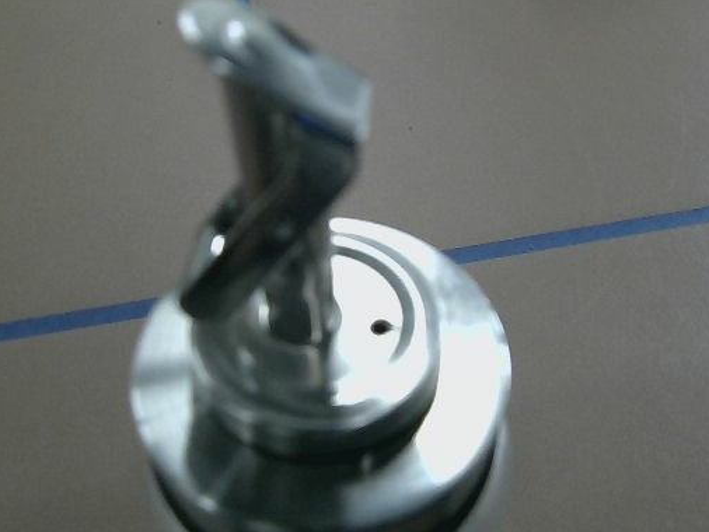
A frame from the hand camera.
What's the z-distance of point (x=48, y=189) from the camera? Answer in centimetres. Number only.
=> 35
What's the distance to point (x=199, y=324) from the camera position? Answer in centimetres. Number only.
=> 14
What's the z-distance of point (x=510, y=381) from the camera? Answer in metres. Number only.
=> 0.28
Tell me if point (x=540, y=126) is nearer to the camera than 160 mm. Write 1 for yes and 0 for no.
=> 0
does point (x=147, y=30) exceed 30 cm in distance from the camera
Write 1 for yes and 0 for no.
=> 1
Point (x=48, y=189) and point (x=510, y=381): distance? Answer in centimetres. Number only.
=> 26
